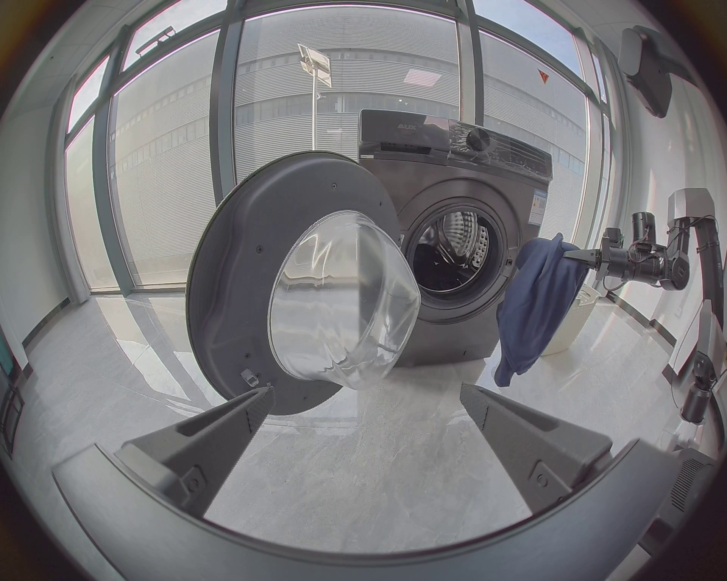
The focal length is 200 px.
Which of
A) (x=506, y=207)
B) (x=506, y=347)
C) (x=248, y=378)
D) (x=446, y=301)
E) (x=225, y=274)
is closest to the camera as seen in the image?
(x=225, y=274)

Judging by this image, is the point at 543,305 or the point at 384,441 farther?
the point at 384,441

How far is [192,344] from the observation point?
156 millimetres

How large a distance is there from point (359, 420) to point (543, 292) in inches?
24.31

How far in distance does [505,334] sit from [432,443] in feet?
1.317

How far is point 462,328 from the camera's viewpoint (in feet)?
2.170

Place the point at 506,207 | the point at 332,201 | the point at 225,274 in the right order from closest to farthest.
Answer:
the point at 225,274, the point at 332,201, the point at 506,207

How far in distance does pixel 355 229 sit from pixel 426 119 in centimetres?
35.6

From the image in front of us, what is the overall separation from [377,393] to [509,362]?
45.2 centimetres

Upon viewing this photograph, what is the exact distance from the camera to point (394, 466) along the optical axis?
17.06 inches

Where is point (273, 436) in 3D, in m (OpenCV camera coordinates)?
(-0.279, 0.458, 0.493)

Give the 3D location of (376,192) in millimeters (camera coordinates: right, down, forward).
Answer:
(22, -169, 318)

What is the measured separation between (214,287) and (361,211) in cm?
23.5

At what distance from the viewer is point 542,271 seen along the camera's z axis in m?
0.318

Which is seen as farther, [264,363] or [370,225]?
[370,225]

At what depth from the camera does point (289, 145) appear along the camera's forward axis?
3.197 feet

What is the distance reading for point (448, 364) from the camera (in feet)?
2.495

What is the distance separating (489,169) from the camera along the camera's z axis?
403 millimetres

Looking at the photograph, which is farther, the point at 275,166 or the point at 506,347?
the point at 506,347

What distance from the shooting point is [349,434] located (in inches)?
20.50

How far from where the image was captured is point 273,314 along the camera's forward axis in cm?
21.9

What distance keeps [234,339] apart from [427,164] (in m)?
0.508

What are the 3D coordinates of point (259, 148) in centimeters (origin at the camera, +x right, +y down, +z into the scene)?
(-63.6, -87.3, 95.5)
